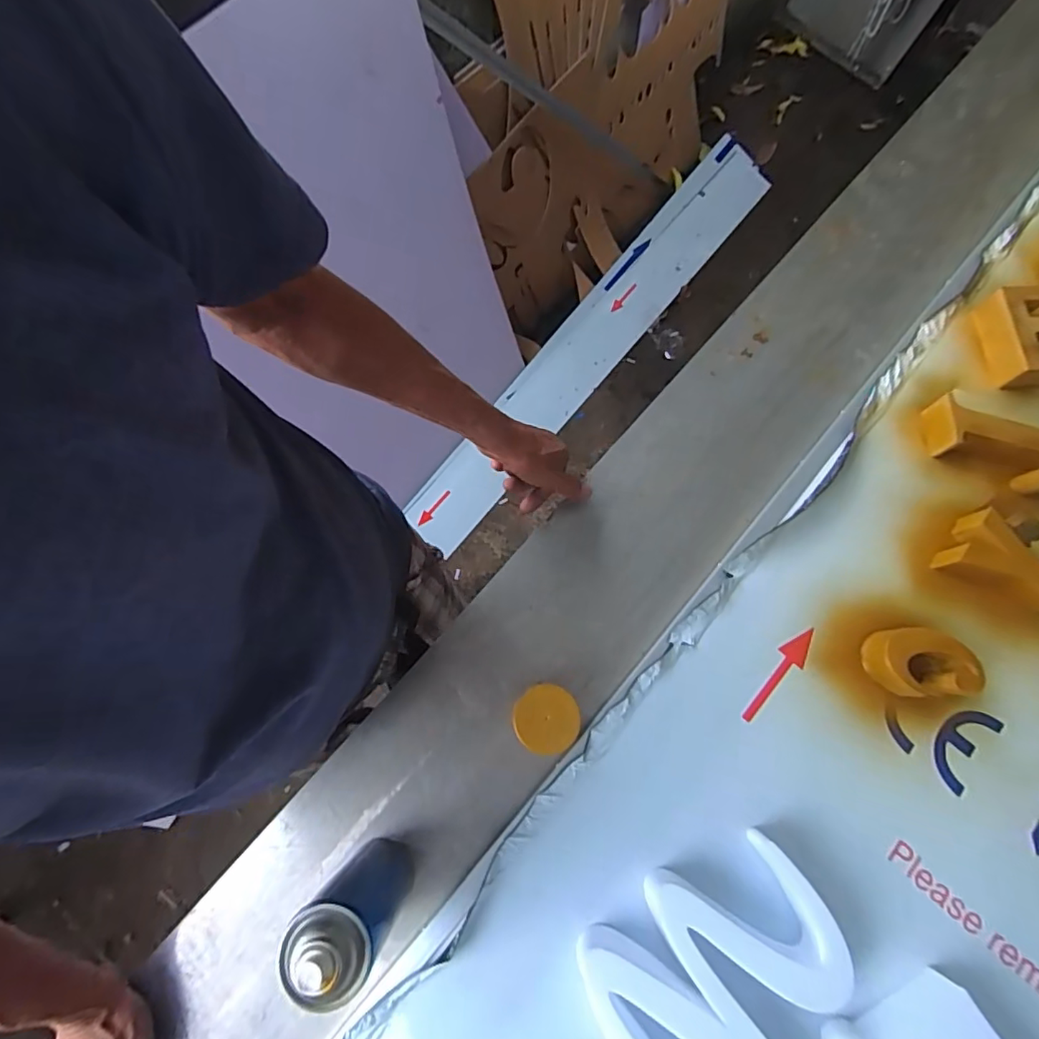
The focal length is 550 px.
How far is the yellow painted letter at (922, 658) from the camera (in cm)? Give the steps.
Edge pixels: (861, 665), (978, 660)
True size ≈ 11.4 cm
Size in the image = sqrt((978 - 861)^2 + (665 - 660)^2) = 117 px
Depth = focal length * true size / size in the image = 550 * 11.4 / 117 = 53.6 cm
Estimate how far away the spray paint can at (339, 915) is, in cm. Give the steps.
Edge pixels: (388, 837), (304, 1010)
True size ≈ 15.2 cm
Size in the image = sqrt((388 - 304)^2 + (1010 - 837)^2) = 192 px
Depth = focal length * true size / size in the image = 550 * 15.2 / 192 = 43.5 cm
